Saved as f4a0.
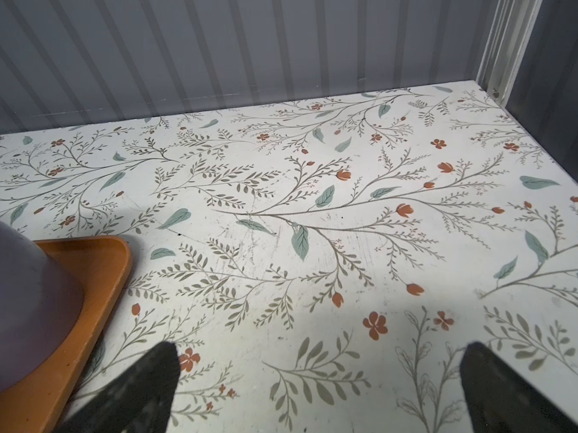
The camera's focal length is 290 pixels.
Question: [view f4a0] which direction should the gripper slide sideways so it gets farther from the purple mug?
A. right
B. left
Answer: A.

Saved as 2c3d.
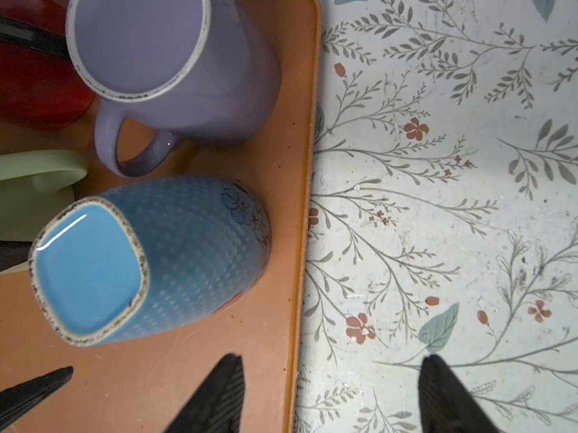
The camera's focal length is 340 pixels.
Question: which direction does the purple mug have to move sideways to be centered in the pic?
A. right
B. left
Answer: A.

